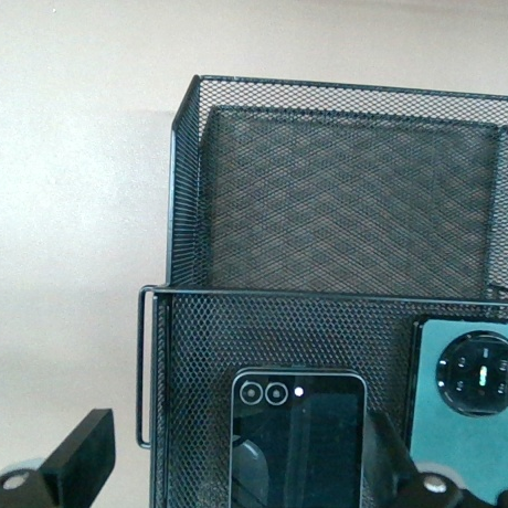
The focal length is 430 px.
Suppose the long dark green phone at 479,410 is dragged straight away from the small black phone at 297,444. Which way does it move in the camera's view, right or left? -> right
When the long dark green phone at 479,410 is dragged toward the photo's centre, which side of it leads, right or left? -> left
